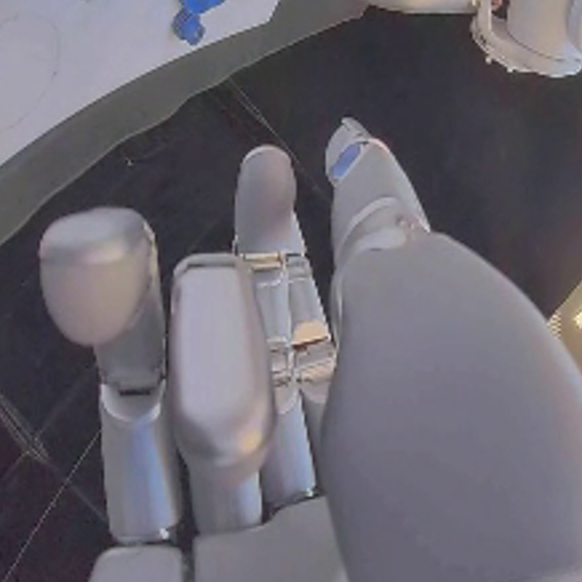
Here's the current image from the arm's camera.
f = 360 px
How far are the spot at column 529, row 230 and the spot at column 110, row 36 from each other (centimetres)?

Somewhere around 120.5 centimetres.

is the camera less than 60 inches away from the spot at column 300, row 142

Yep

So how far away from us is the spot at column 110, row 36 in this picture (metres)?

Somewhere near 0.213 metres.

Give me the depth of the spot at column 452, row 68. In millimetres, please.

899 millimetres.

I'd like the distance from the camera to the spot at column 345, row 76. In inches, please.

The spot at column 345, row 76 sits about 38.9 inches away.

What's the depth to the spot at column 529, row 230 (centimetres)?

Around 100.1 centimetres.

